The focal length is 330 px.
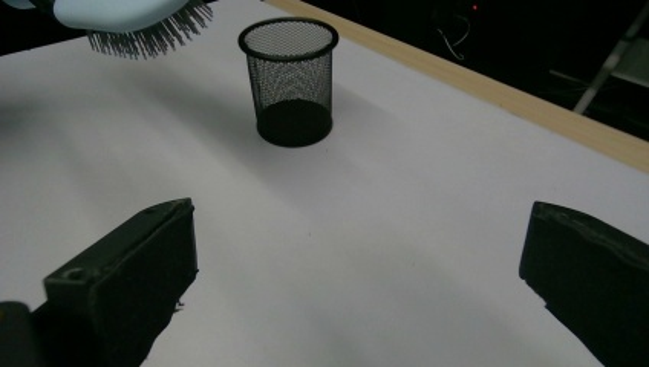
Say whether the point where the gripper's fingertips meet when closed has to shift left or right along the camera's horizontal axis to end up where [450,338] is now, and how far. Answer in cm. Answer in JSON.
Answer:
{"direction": "right", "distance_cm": 7.2}

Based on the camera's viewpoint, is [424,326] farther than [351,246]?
No

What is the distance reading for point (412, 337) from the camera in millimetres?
214

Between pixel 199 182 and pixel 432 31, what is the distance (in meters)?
1.400

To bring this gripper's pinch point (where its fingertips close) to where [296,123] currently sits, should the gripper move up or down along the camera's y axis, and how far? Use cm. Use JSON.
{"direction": "up", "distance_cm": 6.6}

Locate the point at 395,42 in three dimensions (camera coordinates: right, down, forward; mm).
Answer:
(121, -238, 559)

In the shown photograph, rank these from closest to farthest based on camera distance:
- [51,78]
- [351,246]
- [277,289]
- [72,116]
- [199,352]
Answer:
[199,352] < [277,289] < [351,246] < [72,116] < [51,78]

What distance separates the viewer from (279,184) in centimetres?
30.7

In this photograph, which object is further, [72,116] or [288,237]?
[72,116]

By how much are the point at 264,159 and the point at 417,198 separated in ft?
0.494

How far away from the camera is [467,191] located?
0.983 feet

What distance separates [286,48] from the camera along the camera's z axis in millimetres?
340

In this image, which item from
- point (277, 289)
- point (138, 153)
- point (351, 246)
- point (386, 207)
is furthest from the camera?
point (138, 153)

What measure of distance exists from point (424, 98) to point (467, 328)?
27.3 centimetres

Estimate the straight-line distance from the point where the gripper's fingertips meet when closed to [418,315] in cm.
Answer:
14.8

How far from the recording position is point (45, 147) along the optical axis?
1.132 ft

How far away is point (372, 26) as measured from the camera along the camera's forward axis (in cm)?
150.5

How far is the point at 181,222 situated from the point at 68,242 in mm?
257

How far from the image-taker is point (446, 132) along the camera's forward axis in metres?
0.360

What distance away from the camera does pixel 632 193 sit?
0.297 m

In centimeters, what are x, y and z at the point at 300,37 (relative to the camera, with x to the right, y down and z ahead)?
(-2.4, -14.8, 33.7)

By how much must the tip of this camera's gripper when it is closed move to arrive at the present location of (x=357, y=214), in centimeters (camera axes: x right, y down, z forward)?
(1.9, 2.0, 17.0)

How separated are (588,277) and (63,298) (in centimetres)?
10.1

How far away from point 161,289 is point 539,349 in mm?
232

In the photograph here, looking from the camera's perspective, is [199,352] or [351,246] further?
[351,246]

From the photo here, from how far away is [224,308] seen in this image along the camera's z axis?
228 mm

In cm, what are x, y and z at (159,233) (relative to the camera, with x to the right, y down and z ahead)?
(-3.5, 1.1, 7.1)
